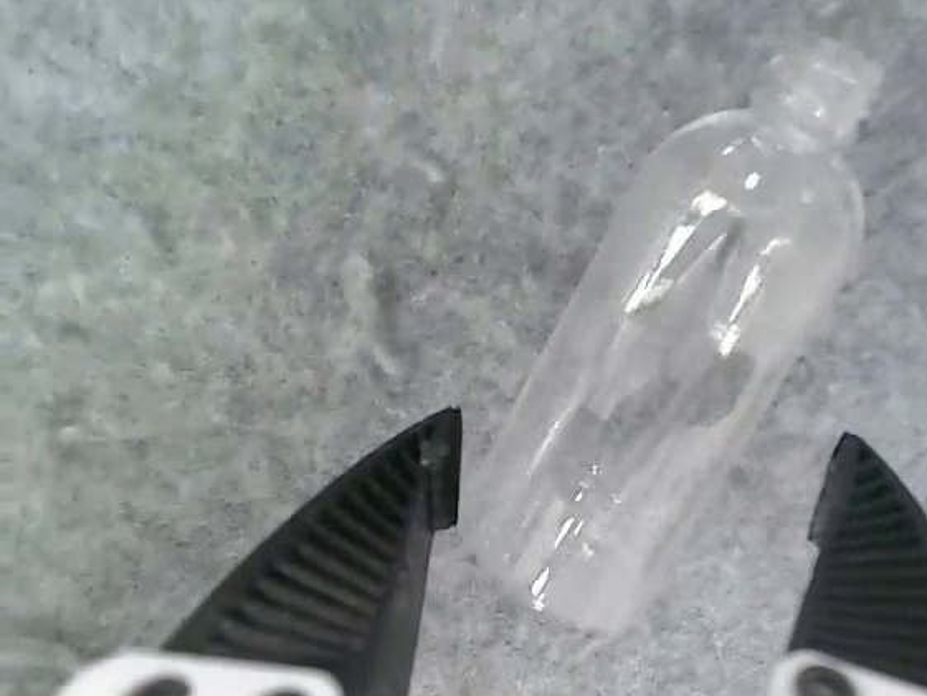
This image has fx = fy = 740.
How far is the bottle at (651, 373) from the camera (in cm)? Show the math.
Physical span ≈ 14.4 cm
Edges: (517, 595), (848, 49)
Apparent span = √((848 − 517)² + (595 − 49)²) = 638 px
Depth = focal length × physical span / apparent span = 740 × 14.4 / 638 = 16.7 cm
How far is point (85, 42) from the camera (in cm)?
13.6
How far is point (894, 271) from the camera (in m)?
0.170
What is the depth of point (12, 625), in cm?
16.7
